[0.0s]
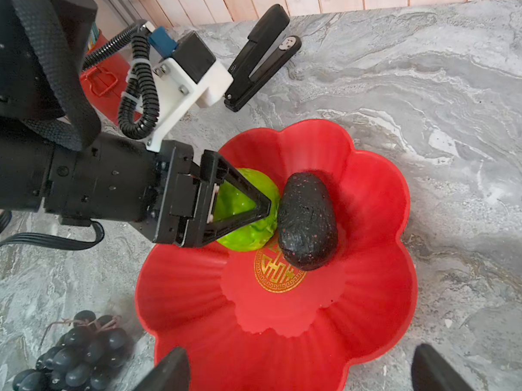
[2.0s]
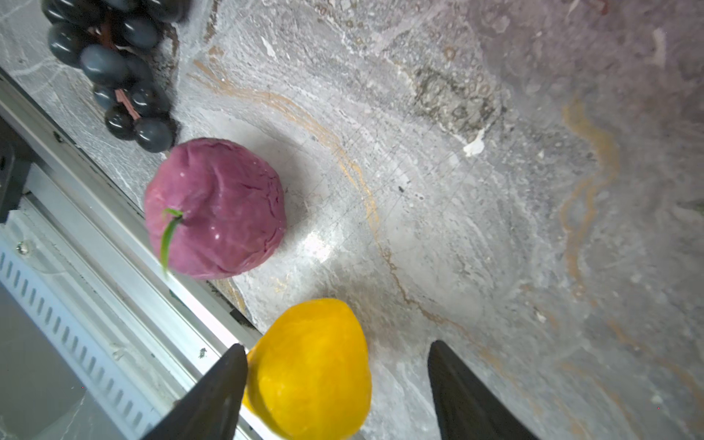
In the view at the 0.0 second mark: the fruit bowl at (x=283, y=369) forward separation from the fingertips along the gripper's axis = 83 mm
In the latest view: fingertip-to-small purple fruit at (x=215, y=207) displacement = 42 mm to the left; 50 mm up; 20 mm forward
